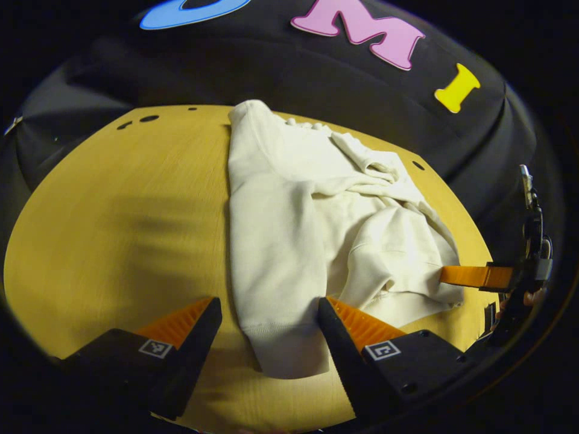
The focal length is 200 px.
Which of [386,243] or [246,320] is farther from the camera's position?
[386,243]

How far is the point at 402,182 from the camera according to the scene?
12.59 inches

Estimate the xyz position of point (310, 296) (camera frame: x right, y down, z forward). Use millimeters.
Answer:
(17, 69, 135)

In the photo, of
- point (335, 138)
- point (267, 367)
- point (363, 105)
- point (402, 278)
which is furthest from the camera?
point (363, 105)

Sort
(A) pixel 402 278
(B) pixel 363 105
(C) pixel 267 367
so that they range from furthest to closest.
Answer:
(B) pixel 363 105, (A) pixel 402 278, (C) pixel 267 367

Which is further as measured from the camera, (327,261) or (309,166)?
(309,166)

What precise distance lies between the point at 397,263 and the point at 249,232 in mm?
153

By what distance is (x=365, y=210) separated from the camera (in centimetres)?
23.7

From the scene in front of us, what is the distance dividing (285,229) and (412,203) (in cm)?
23.5

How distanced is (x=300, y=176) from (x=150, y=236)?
19.2 centimetres

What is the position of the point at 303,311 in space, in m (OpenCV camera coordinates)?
(0.012, 0.078, 0.126)

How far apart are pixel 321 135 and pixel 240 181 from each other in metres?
0.246

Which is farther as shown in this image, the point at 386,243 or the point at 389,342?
the point at 386,243

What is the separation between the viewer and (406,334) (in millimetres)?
69

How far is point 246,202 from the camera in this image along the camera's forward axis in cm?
18.8

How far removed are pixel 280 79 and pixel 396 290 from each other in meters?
0.547

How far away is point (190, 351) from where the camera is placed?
6.1 centimetres

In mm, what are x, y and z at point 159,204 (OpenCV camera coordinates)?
(-138, -16, 172)

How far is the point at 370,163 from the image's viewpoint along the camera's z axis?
0.279 metres

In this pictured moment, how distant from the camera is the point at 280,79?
38.1 centimetres

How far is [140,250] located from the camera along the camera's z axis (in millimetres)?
132

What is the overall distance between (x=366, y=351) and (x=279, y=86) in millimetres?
577

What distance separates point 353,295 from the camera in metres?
0.141
